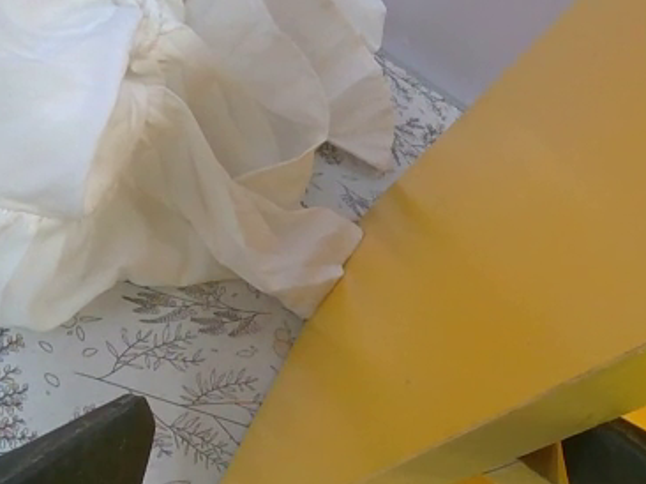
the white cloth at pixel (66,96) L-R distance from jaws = left by 4.0 in
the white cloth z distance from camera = 9.3 in
